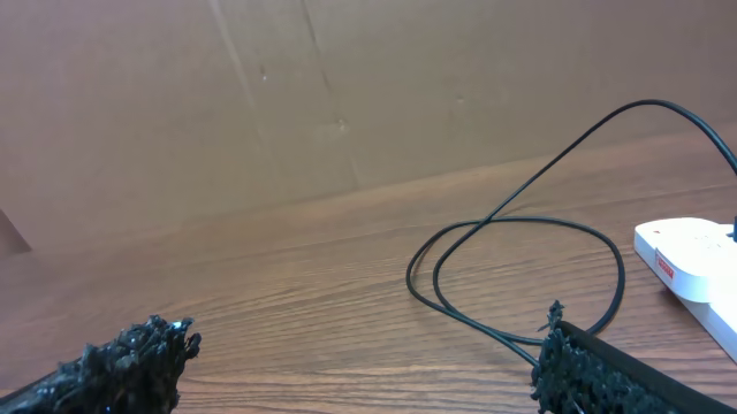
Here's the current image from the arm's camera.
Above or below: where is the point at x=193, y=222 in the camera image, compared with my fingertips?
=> above
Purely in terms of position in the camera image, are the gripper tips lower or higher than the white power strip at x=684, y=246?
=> lower
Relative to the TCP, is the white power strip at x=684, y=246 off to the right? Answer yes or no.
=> yes
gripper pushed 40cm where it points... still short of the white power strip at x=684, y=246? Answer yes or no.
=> no
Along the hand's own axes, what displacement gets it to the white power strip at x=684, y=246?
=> right by 24.8cm, down by 7.8cm, forward by 17.9cm
